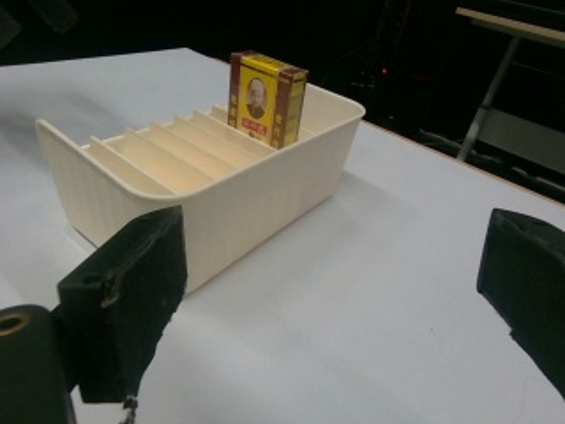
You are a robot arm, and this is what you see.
Depth to the spot at pixel [398, 121], please.
=> The spot at pixel [398, 121] is at a depth of 224.9cm.
The tray at [212, 207] and the box at [269, 98]: which of them is farther from the lens?
=> From the camera's viewpoint, the farther of the tray at [212, 207] and the box at [269, 98] is the box.
Would you say the spot at pixel [161, 310] or the spot at pixel [110, 108] is farther from the camera?
=> Between the spot at pixel [161, 310] and the spot at pixel [110, 108], the more distant from the lens is the spot at pixel [110, 108].
which is nearer, the spot at pixel [18, 253] or the spot at pixel [216, 142]
=> When the spot at pixel [18, 253] and the spot at pixel [216, 142] are compared by distance to the camera, the closer is the spot at pixel [18, 253].
Is the spot at pixel [299, 154] less than 10cm away from where the picture was taken? True or false?
=> False
